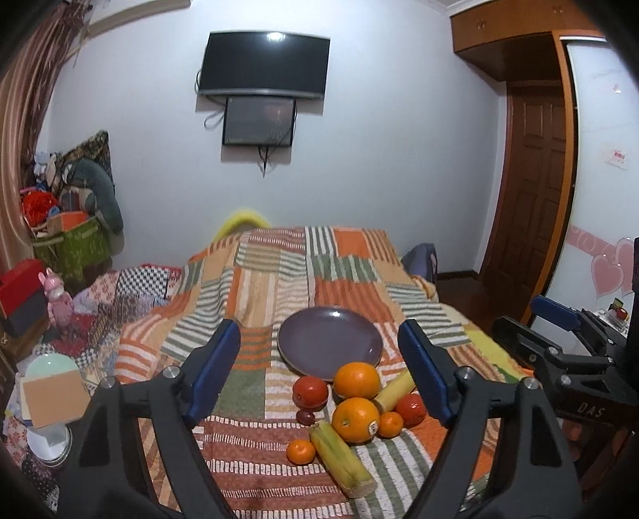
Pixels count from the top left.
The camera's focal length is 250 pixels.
Estimate the distance that separates pixel (145, 397) and pixel (405, 329).
(a) 17.6cm (b) 7.3cm (c) 11.4cm
c
what's the gap in depth from pixel (145, 397) to pixel (507, 185)
(a) 86.8cm (b) 160.5cm
b
From where this photo was taken, how far away is pixel (164, 157)?
(a) 116.0cm (b) 60.3cm (c) 16.3cm (d) 31.4cm
a
Would you say pixel (192, 289) or pixel (272, 83) is farther from the camera?
(a) pixel (192, 289) (b) pixel (272, 83)
b
